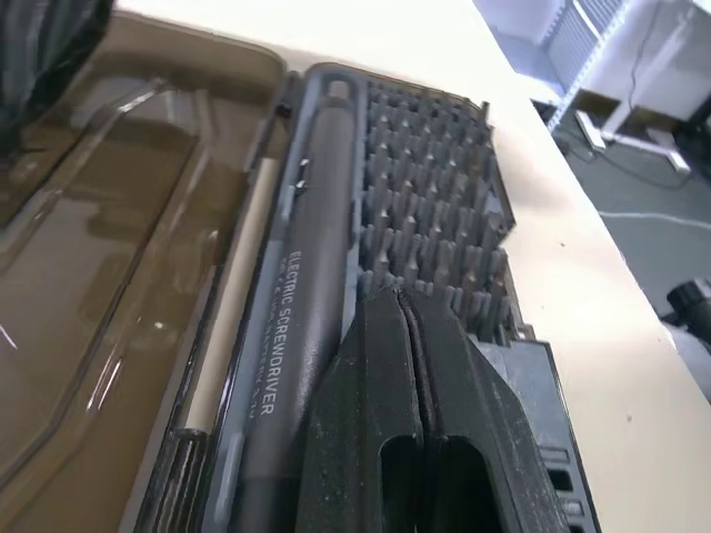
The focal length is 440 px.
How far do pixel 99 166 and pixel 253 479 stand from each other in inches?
4.18

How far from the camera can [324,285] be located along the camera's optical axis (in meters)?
0.103

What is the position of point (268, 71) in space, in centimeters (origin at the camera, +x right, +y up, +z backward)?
(-3.7, 8.5, -18.2)

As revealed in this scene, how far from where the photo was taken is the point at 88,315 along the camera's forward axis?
101 mm

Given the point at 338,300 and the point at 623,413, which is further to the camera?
the point at 623,413

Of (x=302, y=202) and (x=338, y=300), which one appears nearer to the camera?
(x=338, y=300)

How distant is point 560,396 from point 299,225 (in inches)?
3.05

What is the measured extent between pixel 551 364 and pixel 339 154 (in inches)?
3.33

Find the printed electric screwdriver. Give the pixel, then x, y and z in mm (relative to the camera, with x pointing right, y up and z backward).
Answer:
(300,300), at (-13, -6, -100)

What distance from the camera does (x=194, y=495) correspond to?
76 mm

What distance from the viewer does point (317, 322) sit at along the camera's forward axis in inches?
3.73

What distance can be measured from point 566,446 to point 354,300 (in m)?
0.055

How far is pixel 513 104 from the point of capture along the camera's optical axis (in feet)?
0.807

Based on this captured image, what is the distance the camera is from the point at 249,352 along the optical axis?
0.307 feet

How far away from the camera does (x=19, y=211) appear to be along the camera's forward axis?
0.375ft

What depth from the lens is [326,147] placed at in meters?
0.137

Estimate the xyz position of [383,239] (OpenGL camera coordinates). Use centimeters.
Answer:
(0.7, 0.9, -11.7)

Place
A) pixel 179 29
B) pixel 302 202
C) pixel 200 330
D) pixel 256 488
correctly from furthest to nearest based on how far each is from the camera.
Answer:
1. pixel 179 29
2. pixel 302 202
3. pixel 200 330
4. pixel 256 488
